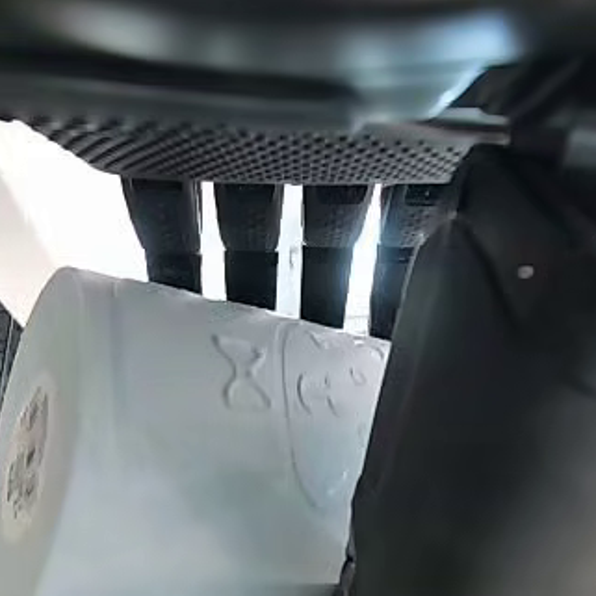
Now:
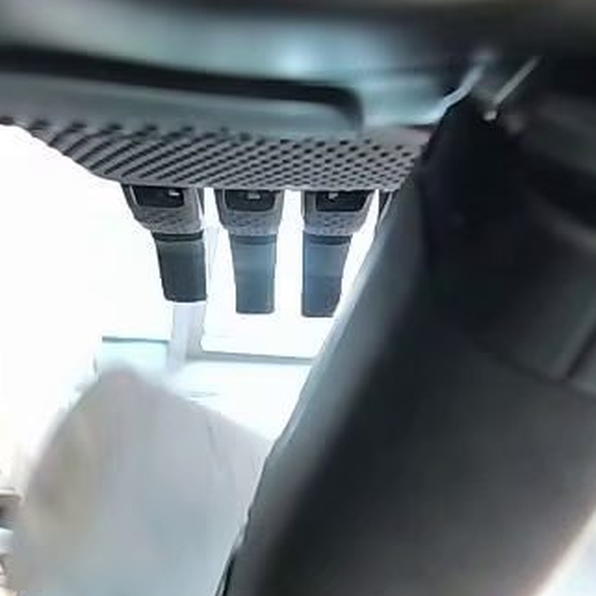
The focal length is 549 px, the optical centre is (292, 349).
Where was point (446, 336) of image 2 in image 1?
on the gripper
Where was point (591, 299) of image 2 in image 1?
on the gripper
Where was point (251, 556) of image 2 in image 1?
on the gripper
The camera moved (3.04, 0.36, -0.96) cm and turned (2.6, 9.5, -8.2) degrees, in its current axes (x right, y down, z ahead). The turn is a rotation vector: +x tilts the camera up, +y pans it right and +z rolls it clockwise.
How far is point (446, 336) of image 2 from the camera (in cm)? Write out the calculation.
Same point in image 1: it moves with the camera, so can't triangulate
Estimated depth ≈ 4.9 cm
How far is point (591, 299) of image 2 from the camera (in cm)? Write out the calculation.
Same point in image 1: it moves with the camera, so can't triangulate
Estimated depth ≈ 4.4 cm
